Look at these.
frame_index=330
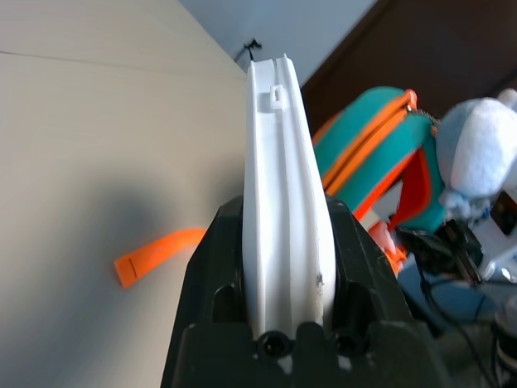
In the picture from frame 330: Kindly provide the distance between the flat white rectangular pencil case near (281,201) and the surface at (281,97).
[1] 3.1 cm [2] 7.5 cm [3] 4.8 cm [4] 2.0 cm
[3]
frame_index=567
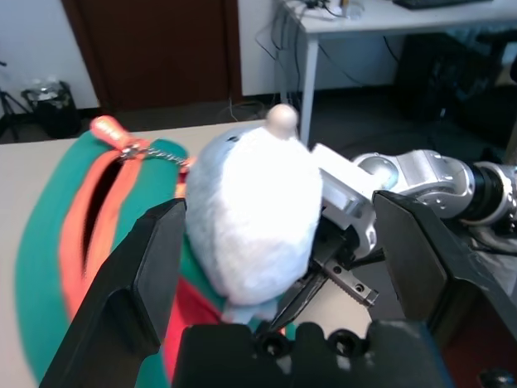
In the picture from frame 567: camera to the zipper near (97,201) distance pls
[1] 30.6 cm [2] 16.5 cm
[2]
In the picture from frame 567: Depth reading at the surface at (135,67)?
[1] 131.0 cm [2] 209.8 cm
[2]
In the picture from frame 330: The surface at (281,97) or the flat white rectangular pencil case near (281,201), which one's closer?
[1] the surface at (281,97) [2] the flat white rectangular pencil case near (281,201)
[2]
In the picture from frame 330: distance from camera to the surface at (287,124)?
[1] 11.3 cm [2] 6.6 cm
[1]
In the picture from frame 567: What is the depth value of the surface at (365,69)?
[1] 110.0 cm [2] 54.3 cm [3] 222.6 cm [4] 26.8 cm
[3]
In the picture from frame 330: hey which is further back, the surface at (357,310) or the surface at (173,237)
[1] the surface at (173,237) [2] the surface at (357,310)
[1]
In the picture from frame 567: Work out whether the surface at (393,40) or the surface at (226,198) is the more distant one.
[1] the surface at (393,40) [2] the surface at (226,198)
[1]
